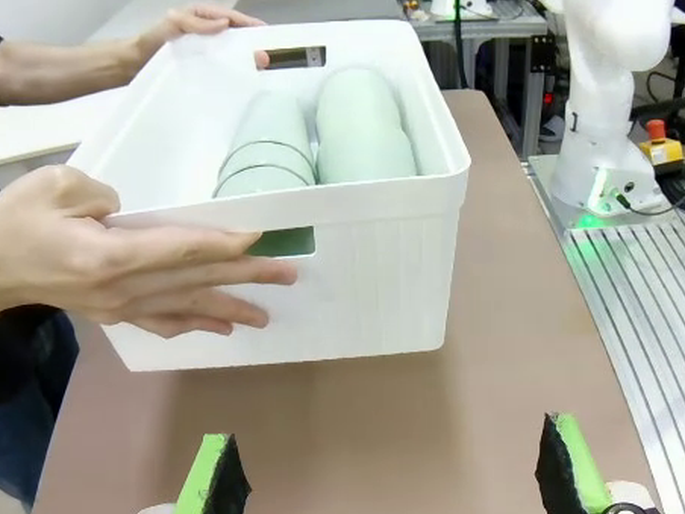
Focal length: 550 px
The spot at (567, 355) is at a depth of 0.544 meters.
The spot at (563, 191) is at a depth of 0.958 meters.
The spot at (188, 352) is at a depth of 0.405 meters.
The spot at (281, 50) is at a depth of 0.593 meters.
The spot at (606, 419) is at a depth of 0.481 meters.
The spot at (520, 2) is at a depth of 2.053 meters.
